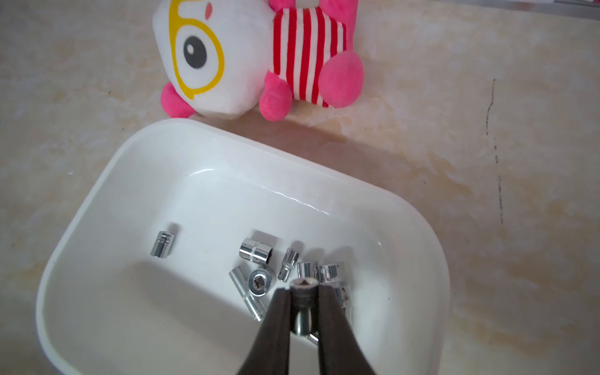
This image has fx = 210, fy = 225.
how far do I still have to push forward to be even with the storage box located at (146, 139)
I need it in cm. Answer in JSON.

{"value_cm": 10.5}

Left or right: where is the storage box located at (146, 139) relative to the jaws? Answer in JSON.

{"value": "left"}

